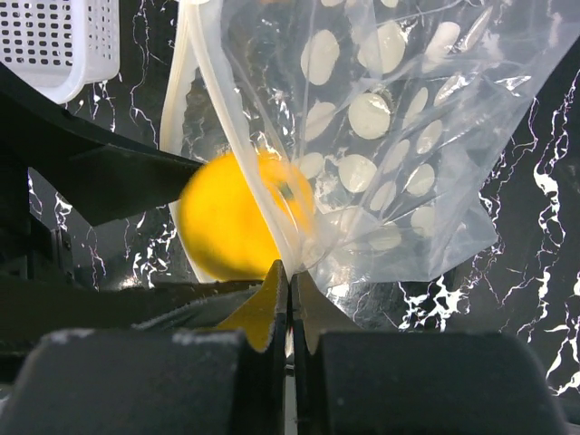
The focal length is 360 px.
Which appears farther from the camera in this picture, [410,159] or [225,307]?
[410,159]

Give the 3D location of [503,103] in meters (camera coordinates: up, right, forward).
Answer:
(0.113, 0.201, 0.336)

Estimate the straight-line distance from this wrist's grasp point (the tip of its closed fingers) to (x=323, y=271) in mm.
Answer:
254

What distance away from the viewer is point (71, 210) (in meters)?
0.443

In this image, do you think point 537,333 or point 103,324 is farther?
point 537,333

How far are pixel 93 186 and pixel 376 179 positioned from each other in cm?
25.5

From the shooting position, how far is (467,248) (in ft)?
1.229

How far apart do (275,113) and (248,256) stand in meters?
0.218

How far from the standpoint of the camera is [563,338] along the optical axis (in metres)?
0.379

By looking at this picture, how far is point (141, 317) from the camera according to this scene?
11.6 cm

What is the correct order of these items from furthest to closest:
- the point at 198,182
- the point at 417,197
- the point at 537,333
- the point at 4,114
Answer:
the point at 537,333
the point at 417,197
the point at 198,182
the point at 4,114

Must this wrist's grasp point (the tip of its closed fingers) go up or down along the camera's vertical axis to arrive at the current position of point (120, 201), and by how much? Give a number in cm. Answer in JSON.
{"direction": "up", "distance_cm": 3.0}

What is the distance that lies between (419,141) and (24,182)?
1.011 feet

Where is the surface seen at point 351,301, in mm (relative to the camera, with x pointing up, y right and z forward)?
(-92, 66, 409)

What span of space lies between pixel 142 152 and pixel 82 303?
0.092 m

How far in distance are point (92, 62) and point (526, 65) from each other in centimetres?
39.8

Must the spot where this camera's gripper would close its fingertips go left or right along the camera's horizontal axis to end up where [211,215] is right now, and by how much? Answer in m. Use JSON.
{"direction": "left", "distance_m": 0.038}

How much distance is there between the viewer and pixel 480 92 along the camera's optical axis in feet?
1.087

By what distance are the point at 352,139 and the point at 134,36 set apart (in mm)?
265

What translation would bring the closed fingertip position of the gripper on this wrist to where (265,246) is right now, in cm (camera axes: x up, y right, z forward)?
(0.8, -1.1, 1.9)

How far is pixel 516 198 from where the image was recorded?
1.173 ft

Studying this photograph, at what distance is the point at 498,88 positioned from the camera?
33.2cm

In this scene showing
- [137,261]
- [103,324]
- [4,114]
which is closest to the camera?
[103,324]

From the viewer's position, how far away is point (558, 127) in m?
0.338

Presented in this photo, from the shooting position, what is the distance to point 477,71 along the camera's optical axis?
325mm

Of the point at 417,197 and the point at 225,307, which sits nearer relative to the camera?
the point at 225,307

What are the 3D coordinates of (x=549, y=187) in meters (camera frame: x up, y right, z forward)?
(0.034, 0.255, 0.350)
